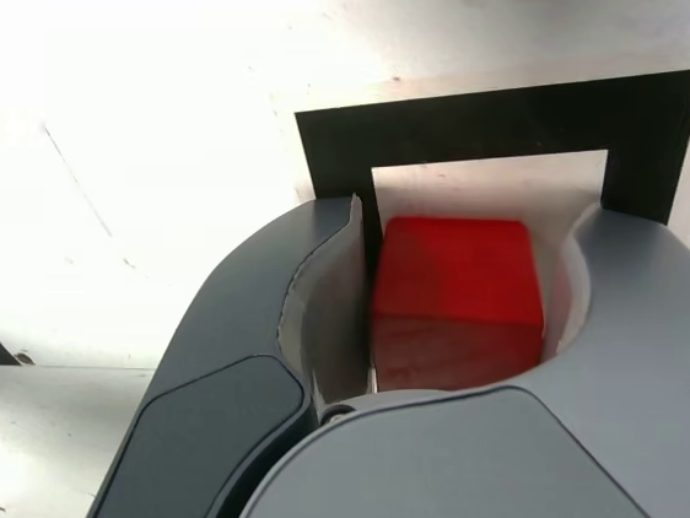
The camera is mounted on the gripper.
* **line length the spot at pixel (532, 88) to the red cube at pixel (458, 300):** 54 millimetres
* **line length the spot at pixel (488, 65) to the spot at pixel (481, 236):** 45 millimetres
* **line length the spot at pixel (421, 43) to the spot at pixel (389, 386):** 86 millimetres
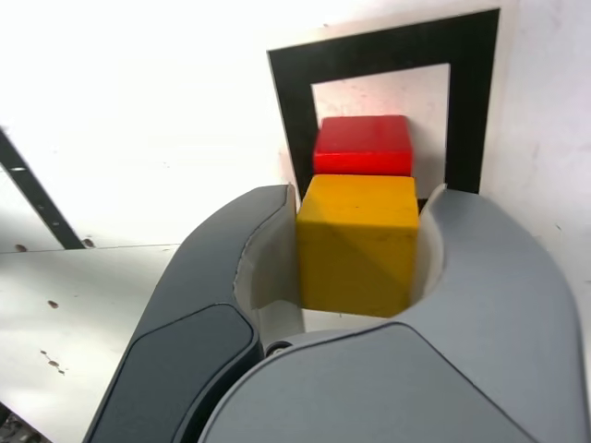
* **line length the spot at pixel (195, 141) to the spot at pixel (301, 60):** 73 millimetres
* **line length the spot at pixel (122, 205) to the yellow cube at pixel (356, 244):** 179 millimetres
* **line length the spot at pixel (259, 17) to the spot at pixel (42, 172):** 172 millimetres
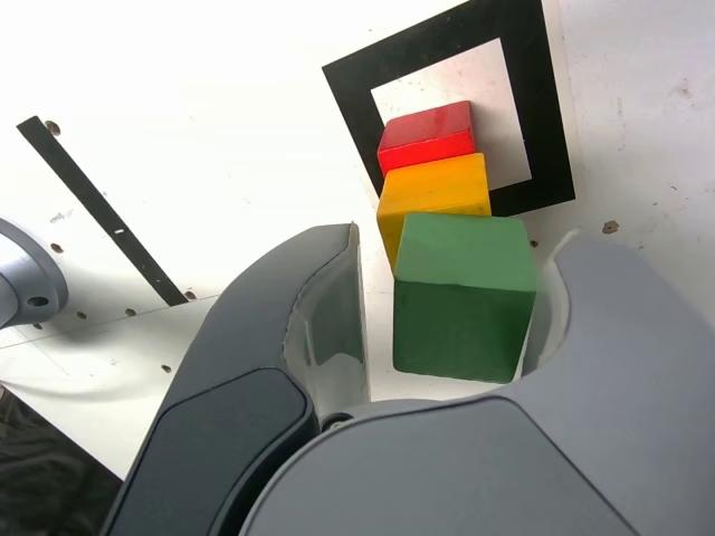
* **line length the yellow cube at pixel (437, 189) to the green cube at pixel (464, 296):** 60 millimetres
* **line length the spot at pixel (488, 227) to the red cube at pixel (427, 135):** 64 millimetres
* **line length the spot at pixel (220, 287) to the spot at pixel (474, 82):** 211 millimetres
